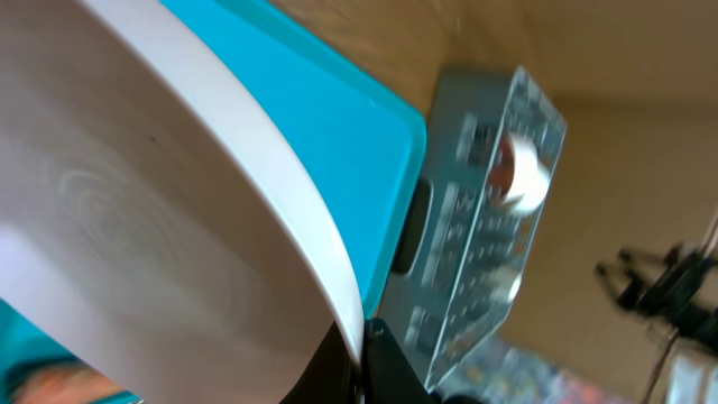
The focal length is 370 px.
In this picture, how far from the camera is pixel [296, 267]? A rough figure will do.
4 in
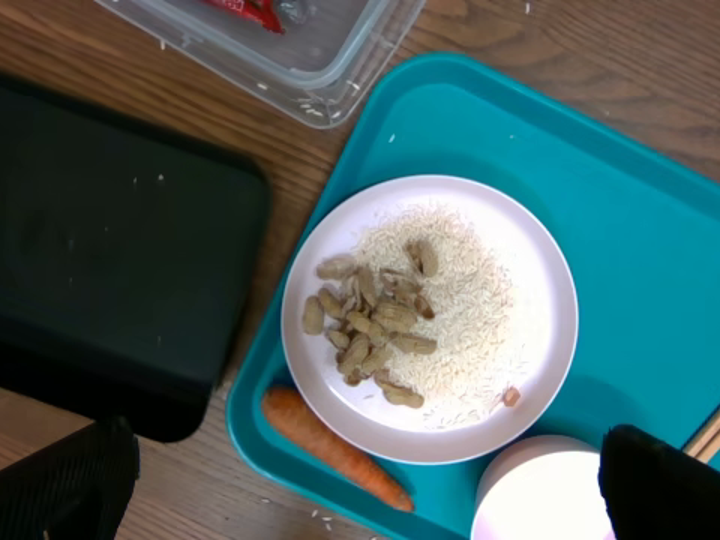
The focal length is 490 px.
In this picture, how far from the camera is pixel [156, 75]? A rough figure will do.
13 in
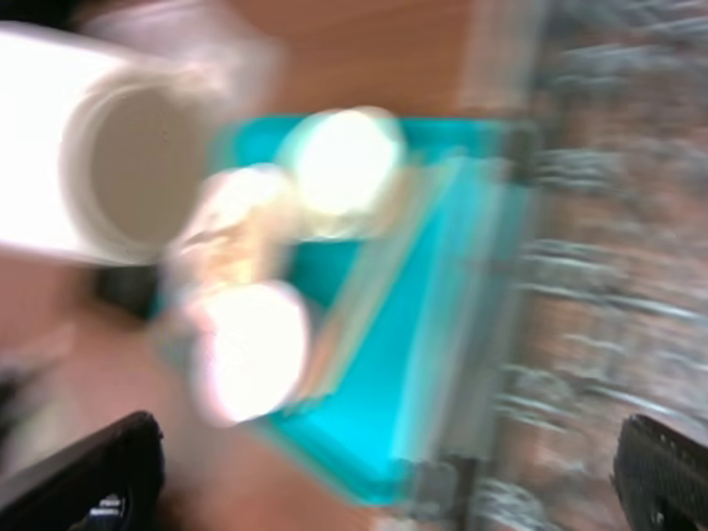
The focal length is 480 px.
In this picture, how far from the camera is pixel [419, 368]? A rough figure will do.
14 in
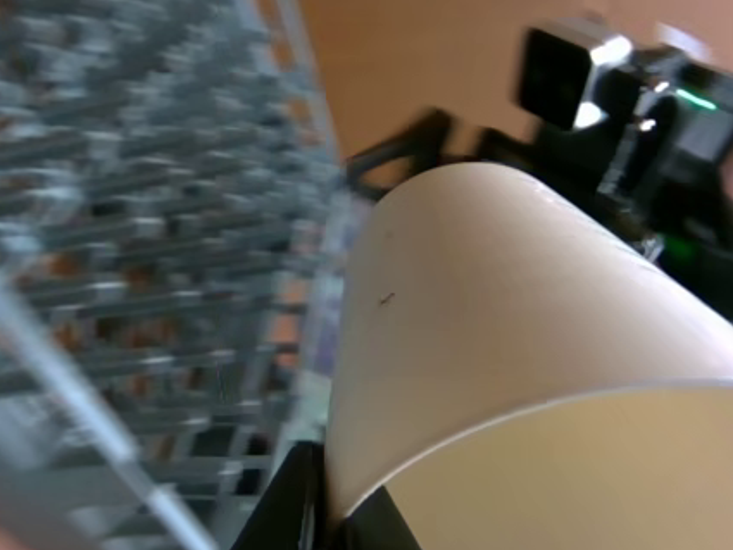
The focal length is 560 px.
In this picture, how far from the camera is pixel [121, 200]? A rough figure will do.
16 in
